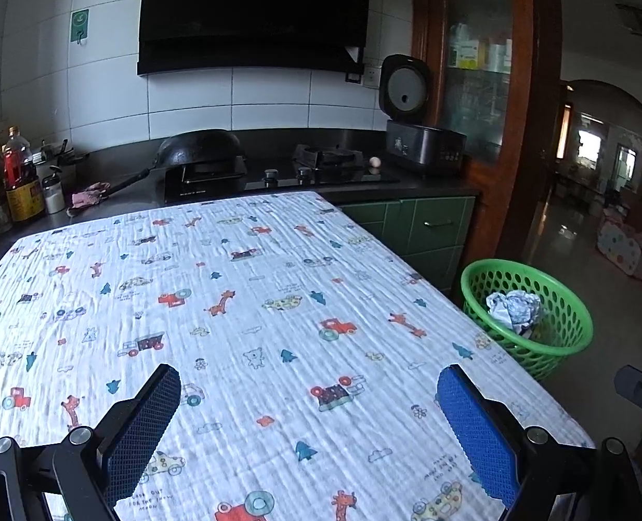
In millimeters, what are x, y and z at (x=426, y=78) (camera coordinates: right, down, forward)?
(474, -823, 1221)

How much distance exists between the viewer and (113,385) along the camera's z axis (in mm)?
249

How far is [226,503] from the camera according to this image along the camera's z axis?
0.563ft

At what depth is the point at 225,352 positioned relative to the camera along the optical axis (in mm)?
308

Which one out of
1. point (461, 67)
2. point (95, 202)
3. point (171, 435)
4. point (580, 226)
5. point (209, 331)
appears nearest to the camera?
point (171, 435)

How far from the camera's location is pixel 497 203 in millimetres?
1108

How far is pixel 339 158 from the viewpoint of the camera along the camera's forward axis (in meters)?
1.095

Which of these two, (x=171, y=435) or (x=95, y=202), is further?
(x=95, y=202)

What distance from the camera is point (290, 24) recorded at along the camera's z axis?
0.956m

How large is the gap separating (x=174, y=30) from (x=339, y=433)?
120.9cm

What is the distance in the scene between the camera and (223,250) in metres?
0.501

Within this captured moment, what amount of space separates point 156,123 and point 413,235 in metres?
1.032

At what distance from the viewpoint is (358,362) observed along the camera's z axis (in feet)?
1.017

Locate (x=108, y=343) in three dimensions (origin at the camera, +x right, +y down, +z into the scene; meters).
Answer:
(-0.240, 0.091, 0.297)

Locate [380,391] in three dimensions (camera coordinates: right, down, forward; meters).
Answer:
(0.056, 0.121, 0.278)

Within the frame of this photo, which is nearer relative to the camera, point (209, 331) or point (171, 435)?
point (171, 435)

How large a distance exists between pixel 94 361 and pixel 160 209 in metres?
0.467

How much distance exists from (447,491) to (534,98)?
1.240m

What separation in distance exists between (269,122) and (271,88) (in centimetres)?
14.6

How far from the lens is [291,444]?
0.223 metres

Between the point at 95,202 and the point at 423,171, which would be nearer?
the point at 95,202

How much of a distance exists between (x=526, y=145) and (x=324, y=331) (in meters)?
1.106

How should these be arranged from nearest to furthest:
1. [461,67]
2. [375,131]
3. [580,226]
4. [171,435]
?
1. [171,435]
2. [461,67]
3. [375,131]
4. [580,226]
